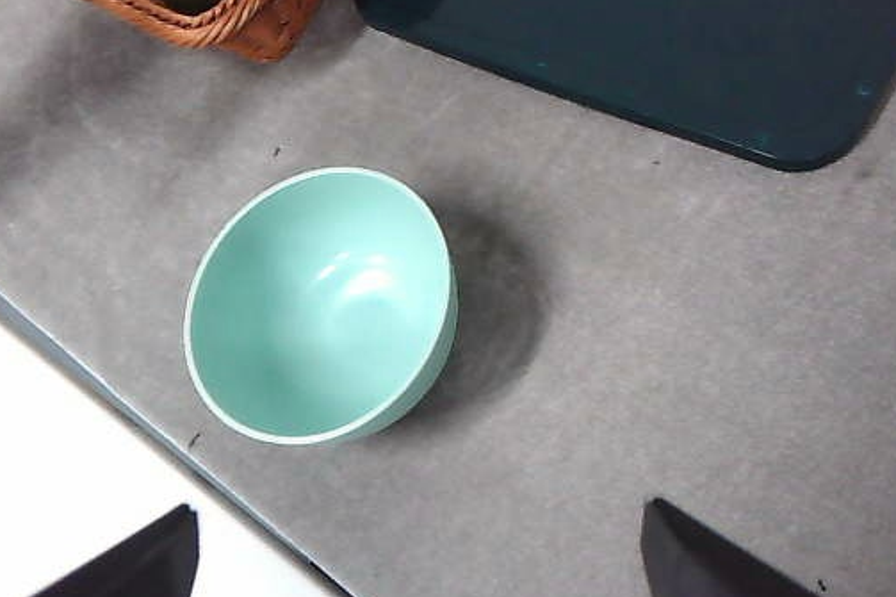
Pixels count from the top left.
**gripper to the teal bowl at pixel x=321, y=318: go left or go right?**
Looks like left.

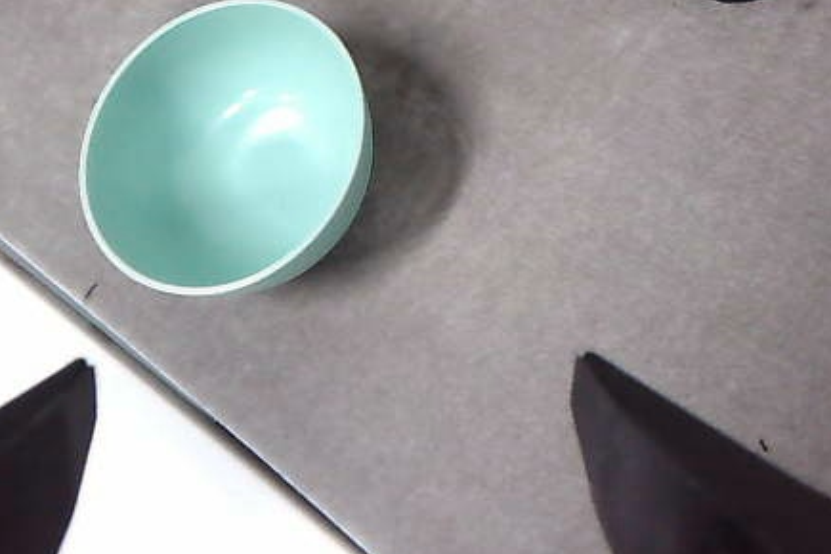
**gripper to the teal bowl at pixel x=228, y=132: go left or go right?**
Looks like left.

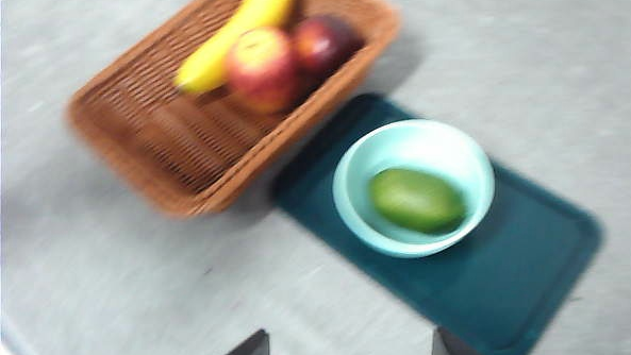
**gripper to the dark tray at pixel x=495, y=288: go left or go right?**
Looks like right.

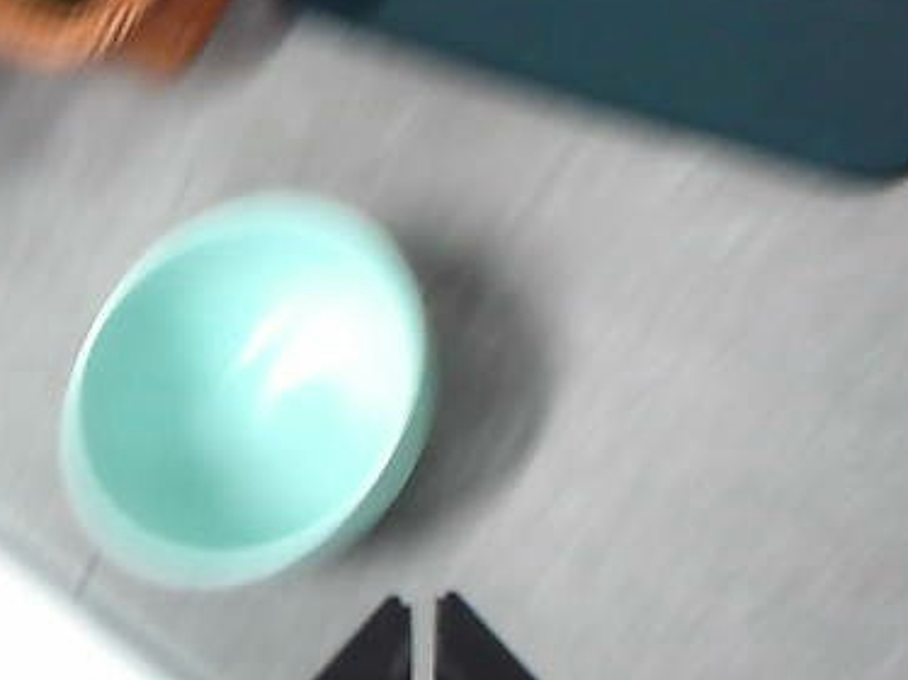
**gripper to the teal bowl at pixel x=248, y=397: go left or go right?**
Looks like left.

